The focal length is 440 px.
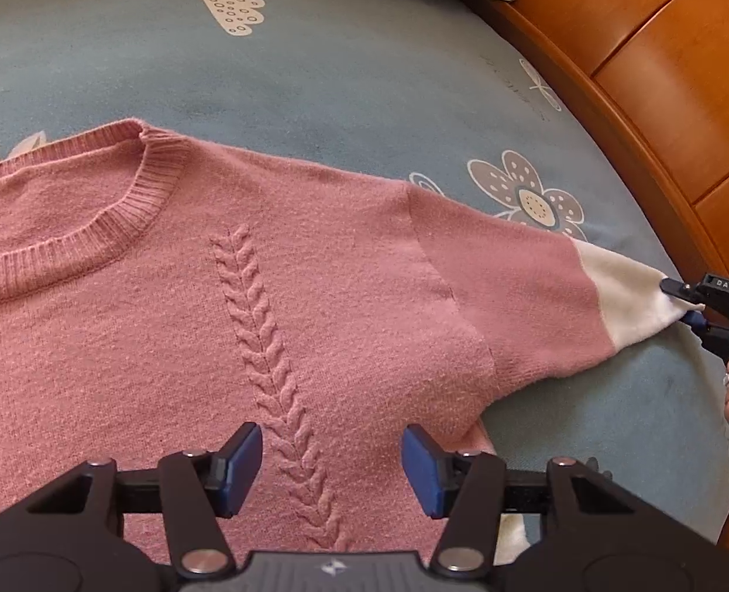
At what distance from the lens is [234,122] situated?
272 mm

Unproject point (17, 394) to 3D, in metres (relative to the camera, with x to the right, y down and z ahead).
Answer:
(-0.147, 0.039, 0.139)

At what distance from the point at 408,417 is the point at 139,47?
1.097 ft

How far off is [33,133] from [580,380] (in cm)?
41.5

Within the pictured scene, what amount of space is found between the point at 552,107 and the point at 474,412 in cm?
55.3

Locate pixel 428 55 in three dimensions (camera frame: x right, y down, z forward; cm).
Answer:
(8.1, -29.2, 46.8)

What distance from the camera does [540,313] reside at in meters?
0.302

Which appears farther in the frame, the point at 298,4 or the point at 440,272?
the point at 298,4

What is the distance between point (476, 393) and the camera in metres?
0.230

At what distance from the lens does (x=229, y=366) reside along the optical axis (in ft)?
0.618

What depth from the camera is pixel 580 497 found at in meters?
0.083

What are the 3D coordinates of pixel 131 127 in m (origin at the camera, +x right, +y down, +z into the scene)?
(-0.130, -0.099, 0.211)

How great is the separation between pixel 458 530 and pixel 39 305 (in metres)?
0.194

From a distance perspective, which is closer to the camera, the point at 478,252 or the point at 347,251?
the point at 347,251

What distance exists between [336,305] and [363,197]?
0.082 m

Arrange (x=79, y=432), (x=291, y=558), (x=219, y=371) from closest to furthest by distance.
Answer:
(x=291, y=558) < (x=79, y=432) < (x=219, y=371)

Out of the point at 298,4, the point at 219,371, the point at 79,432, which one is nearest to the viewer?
the point at 79,432

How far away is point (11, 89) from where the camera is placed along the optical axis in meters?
0.205

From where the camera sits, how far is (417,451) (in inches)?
4.86

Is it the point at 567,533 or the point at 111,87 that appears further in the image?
the point at 111,87

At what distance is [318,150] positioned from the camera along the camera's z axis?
296 millimetres

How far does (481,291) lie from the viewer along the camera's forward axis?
28.1cm

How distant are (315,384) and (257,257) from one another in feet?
0.240
